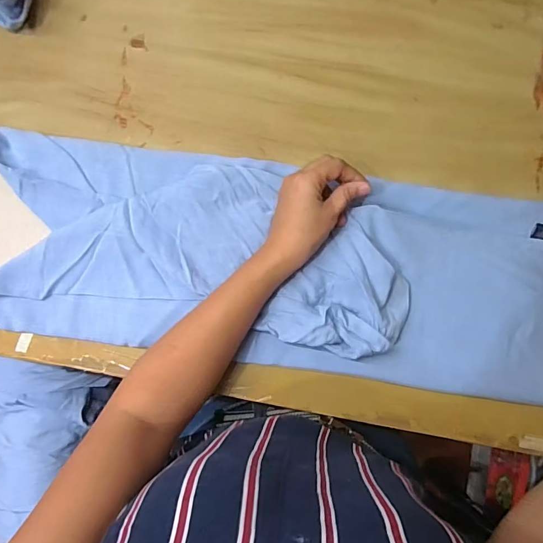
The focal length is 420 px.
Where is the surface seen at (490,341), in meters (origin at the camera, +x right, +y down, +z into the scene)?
(0.214, 0.074, 0.426)

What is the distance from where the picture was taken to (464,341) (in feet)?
1.393

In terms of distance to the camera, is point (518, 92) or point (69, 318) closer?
point (69, 318)

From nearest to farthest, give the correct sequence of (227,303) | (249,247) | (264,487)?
(264,487), (227,303), (249,247)

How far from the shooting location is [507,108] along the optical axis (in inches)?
18.43

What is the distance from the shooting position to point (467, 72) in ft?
1.543

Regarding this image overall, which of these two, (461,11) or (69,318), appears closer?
(69,318)

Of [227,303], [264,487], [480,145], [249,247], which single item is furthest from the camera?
[480,145]

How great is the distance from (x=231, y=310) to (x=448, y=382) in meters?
0.228

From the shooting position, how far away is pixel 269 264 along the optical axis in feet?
1.235

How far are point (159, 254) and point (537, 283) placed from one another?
0.369m

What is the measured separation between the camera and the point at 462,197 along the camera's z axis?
44.7cm

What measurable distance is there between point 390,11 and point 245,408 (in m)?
0.448

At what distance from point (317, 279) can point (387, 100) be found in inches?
7.92

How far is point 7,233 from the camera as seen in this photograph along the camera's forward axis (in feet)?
1.401

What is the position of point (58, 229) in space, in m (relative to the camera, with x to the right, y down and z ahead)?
(-0.217, -0.039, 0.420)

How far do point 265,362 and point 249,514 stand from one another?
203mm

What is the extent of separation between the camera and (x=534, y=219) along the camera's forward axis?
0.443 metres

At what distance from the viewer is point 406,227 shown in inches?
16.85

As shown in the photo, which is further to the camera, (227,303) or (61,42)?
(61,42)

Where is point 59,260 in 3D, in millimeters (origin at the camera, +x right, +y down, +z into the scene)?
(-217, -8, 417)

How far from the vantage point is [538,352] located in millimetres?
423

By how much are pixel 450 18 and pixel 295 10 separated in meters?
0.155
